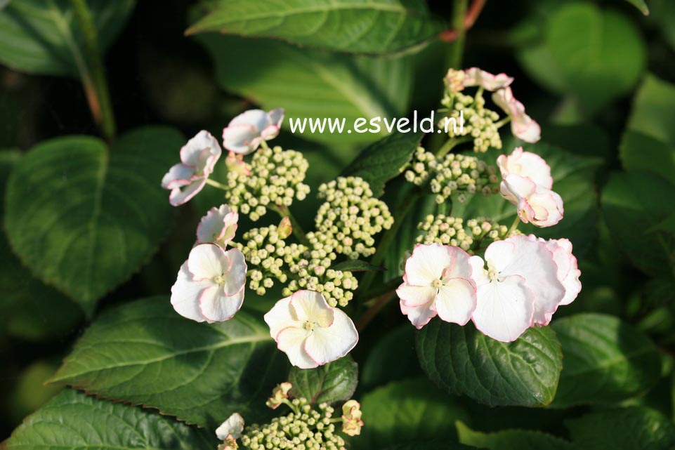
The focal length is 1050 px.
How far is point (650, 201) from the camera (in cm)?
55.9
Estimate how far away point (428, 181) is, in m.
0.474
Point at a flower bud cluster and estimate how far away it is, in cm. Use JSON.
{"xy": [461, 231], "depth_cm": 44.3}
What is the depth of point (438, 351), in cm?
45.6
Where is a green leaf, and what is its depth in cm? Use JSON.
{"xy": [178, 362], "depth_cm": 50.3}
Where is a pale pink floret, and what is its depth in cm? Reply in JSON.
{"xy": [515, 288], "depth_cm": 42.8}
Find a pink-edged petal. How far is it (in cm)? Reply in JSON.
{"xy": [503, 309], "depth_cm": 42.8}
